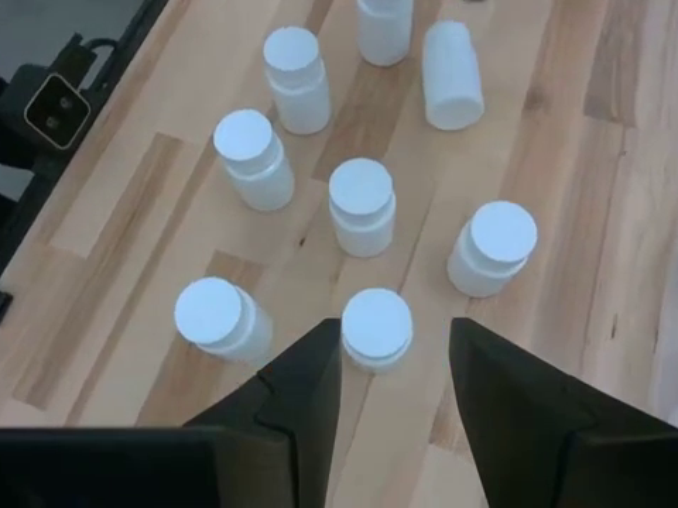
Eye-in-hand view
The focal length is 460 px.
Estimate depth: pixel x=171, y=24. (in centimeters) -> 40.3 centimeters
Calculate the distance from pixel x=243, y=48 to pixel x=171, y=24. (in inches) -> 2.9 inches
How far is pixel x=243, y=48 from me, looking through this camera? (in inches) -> 15.3 inches
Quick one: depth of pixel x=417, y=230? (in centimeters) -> 32.2 centimeters
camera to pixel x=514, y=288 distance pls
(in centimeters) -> 30.3 centimeters
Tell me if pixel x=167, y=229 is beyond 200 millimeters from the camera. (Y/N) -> Y
